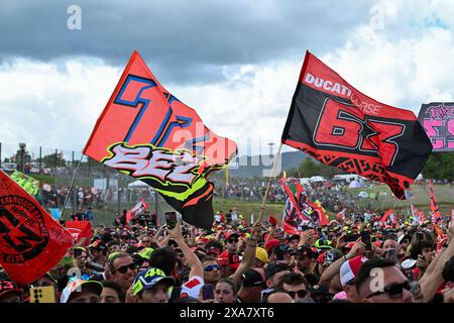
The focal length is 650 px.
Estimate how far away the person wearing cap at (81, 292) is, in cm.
577.0
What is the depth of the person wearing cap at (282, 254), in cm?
999.2
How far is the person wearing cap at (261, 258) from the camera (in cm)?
875.8
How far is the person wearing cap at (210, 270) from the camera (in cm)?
800.8
